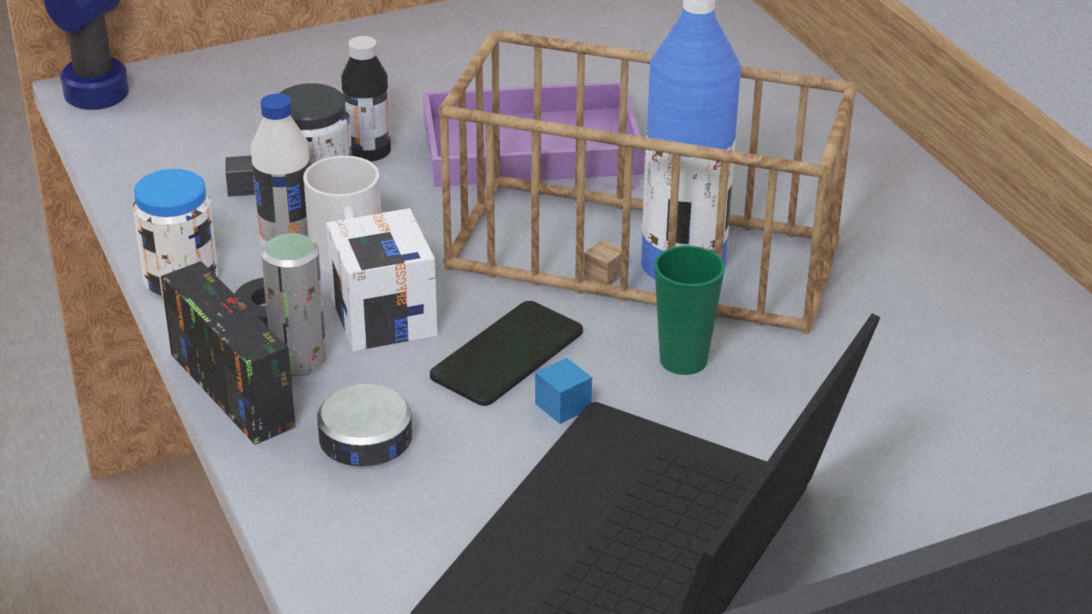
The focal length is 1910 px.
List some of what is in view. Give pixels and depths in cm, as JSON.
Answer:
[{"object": "block", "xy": [239, 176], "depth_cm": 206.3}]

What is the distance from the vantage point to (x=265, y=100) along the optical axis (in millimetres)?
1908

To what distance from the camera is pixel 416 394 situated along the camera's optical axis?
180.3 cm

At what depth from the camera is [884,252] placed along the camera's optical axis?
1.999 metres

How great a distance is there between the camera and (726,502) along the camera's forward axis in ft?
5.463

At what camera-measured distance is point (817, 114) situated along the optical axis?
7.313ft

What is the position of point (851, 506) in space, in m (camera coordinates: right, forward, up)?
(0.269, 1.681, -0.175)

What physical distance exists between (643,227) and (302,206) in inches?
13.77

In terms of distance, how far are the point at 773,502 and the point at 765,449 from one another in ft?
0.753

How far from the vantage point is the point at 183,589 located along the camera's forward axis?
8.104 feet

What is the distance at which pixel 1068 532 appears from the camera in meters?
1.126

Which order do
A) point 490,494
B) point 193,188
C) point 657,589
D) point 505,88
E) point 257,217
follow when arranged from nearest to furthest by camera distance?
point 657,589 → point 490,494 → point 193,188 → point 257,217 → point 505,88

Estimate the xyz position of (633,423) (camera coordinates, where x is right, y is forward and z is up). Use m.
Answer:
(0.080, 1.752, -0.107)

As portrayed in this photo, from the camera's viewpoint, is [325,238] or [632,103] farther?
[632,103]

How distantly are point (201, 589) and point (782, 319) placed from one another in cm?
96.5

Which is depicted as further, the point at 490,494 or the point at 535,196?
the point at 535,196

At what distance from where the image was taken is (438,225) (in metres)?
2.035

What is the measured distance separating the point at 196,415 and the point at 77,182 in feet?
1.468
